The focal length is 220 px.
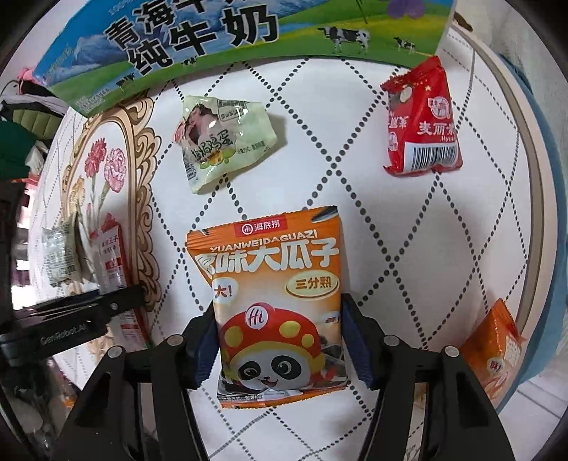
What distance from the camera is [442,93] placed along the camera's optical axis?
0.249 feet

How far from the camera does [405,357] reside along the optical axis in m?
0.062

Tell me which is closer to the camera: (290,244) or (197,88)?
(290,244)

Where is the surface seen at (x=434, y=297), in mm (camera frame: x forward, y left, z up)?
(103, -88, -33)

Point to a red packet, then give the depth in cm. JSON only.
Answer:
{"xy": [422, 124], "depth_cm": 8.5}

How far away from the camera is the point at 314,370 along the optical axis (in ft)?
0.303

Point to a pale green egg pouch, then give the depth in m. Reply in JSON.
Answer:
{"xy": [222, 142], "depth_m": 0.116}

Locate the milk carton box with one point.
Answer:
(220, 39)

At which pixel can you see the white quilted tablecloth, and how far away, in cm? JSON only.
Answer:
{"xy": [408, 231], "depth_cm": 10.7}

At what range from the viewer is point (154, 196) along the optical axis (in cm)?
15.2

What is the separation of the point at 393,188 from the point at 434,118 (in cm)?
4.8

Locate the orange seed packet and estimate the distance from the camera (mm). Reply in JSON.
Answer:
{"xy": [280, 305], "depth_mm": 95}

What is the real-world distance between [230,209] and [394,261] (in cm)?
10.1

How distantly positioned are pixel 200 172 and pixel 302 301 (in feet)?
0.312

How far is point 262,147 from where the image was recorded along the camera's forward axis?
4.73 inches

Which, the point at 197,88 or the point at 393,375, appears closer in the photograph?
the point at 393,375

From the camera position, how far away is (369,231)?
112mm

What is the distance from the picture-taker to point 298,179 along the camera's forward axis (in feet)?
0.396

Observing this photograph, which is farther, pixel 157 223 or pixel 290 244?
pixel 157 223

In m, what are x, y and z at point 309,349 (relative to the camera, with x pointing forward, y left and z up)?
(0.093, -0.012, -0.050)

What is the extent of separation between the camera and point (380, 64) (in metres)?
0.101

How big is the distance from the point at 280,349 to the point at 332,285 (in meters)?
0.038
